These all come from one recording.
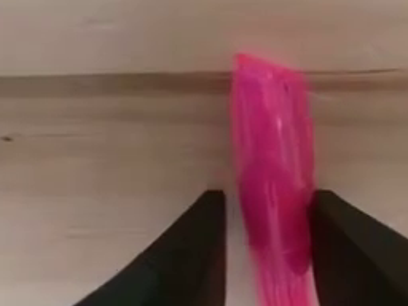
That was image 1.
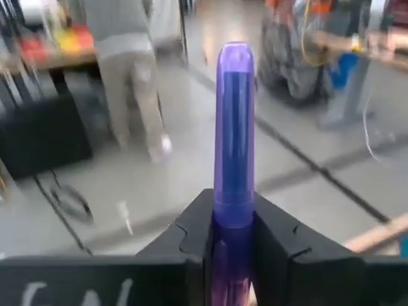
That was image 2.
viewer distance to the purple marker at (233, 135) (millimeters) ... 79
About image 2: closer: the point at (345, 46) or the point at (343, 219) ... point at (343, 219)
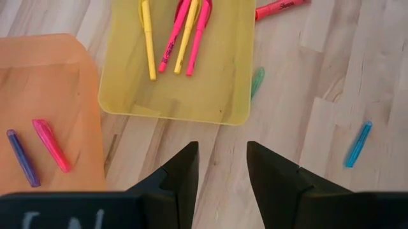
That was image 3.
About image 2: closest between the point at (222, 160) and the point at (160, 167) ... point at (222, 160)
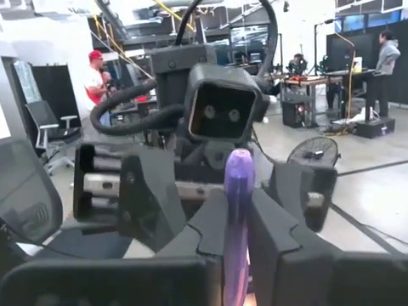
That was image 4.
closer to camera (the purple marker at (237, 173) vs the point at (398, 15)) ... purple marker at (237, 173)
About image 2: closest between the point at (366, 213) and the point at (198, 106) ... point at (366, 213)
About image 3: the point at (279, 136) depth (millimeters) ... 331
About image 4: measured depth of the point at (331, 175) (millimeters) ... 207
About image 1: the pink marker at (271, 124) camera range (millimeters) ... 94
